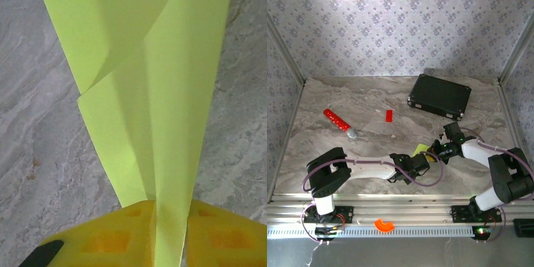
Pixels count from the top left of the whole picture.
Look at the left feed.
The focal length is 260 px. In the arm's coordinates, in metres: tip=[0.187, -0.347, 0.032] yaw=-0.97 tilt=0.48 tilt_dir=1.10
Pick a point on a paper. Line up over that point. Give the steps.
Paper: pixel (149, 56)
Where the gripper would land: (168, 215)
Gap right in the picture ≈ -0.009 m
Gap up in the picture ≈ 0.058 m
Picture right, in the arm's axes = (cos(yaw), sin(yaw)) = (cos(-0.97), sin(-0.97)) = (0.565, -0.825)
Picture up, in the arm's axes = (-sin(yaw), cos(yaw)) = (0.825, 0.565)
Move = gap right × picture right + gap up × picture up = -0.009 × (0.565, -0.825) + 0.058 × (0.825, 0.565) = (0.043, 0.040) m
New position = tip + move = (0.187, -0.347) + (0.043, 0.040) = (0.230, -0.307) m
Distance to move = √(0.043² + 0.040²) = 0.059 m
Already lined up (within 0.02 m)? 0.059 ≥ 0.02, so no
